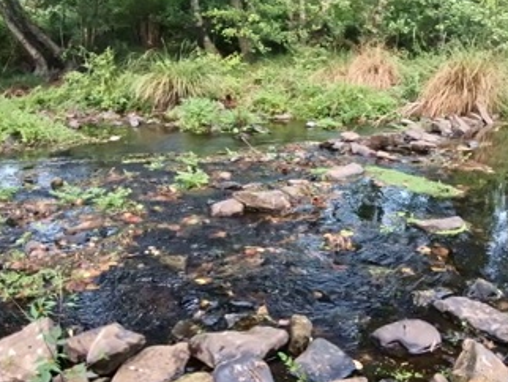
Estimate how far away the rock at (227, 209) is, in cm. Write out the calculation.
Edges: (209, 210), (244, 205)
True size ≈ 22.9 cm
Apparent size = √((244 - 209)² + (210 - 205)²) = 35 px
Focal length ≈ 600 px
Depth = focal length · true size / apparent size = 600 · 22.9 / 35 = 392.6 cm
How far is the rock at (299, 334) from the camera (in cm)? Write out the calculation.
Edges: (300, 314), (295, 355)
True size ≈ 17.1 cm
Apparent size = √((300 - 295)² + (355 - 314)²) = 41 px
Depth = focal length · true size / apparent size = 600 · 17.1 / 41 = 250.2 cm
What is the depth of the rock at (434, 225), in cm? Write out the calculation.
Edges: (415, 226), (467, 223)
True size ≈ 34.0 cm
Apparent size = √((467 - 415)² + (226 - 223)²) = 52 px
Depth = focal length · true size / apparent size = 600 · 34.0 / 52 = 392.3 cm
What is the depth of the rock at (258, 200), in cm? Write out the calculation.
Edges: (234, 198), (289, 198)
True size ≈ 36.8 cm
Apparent size = 289 - 234 = 55 px
Depth = focal length · true size / apparent size = 600 · 36.8 / 55 = 401.5 cm
